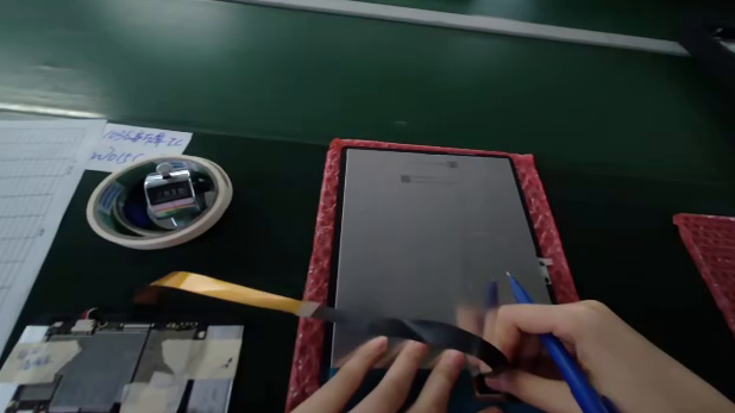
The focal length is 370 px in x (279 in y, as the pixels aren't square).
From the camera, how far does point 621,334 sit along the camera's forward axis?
223 mm

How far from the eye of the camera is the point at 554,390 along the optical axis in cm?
24.0

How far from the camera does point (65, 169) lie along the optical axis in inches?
12.26

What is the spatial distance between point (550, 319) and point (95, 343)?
0.27 metres

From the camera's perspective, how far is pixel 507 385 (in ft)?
0.85

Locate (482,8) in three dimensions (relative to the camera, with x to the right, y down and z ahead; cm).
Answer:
(46.0, -101.7, 124.7)

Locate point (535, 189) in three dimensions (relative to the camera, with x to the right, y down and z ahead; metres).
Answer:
(0.154, -0.022, 0.347)

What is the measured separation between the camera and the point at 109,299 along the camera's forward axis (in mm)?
271

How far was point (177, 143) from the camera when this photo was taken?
0.33 meters

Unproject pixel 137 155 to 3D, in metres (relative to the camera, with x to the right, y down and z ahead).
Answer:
(-0.206, -0.060, 0.324)

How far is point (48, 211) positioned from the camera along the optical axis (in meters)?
0.30

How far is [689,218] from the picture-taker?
0.36 metres

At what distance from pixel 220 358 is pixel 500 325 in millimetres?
173

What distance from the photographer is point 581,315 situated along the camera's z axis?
0.23 meters
